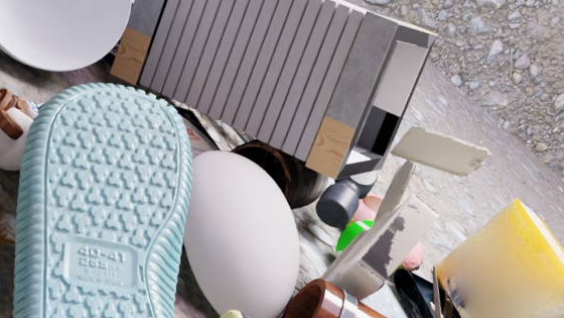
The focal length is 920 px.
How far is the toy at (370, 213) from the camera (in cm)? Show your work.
Opposite edges: (359, 204), (424, 258)
Actual span ≈ 9.9 cm
Apparent span = √((424 − 359)² + (258 − 204)²) = 85 px
Depth = focal length × actual span ÷ apparent span = 920 × 9.9 ÷ 85 = 107.2 cm
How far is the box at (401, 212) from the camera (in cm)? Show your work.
Opposite edges: (451, 138), (334, 286)
Actual span ≈ 17.0 cm
Apparent span = √((451 − 334)² + (286 − 138)²) = 189 px
Depth = focal length × actual span ÷ apparent span = 920 × 17.0 ÷ 189 = 82.8 cm
